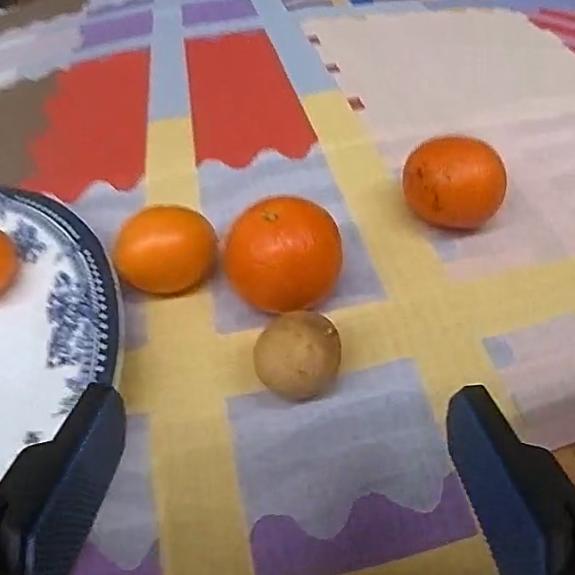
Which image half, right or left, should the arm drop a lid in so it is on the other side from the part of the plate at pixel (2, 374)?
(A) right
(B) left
(A)
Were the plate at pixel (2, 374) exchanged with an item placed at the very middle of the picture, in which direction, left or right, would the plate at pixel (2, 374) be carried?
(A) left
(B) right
(B)
